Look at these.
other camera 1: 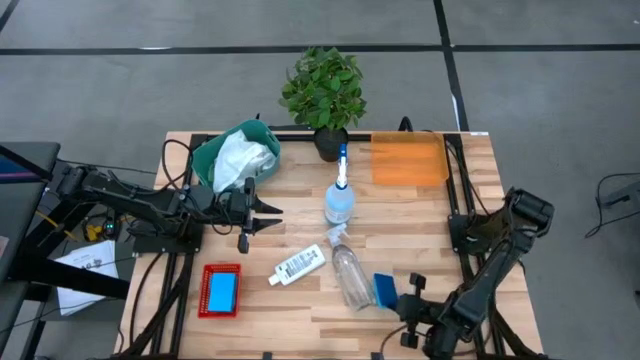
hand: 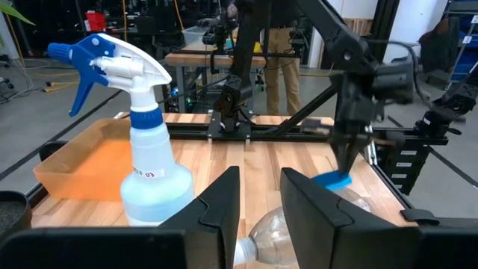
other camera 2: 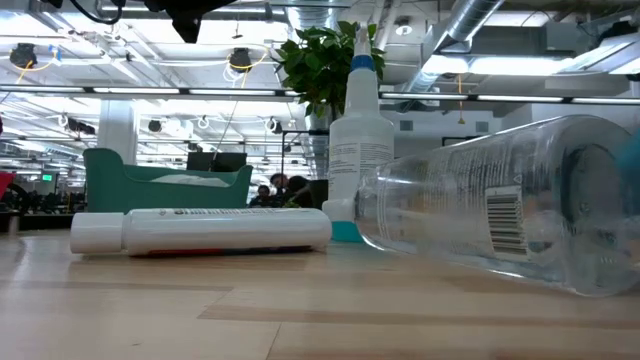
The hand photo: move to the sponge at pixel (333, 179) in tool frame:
Right by 15.8 cm; down by 16.8 cm; forward by 29.2 cm.
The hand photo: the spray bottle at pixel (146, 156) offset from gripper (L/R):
Left by 11.1 cm.
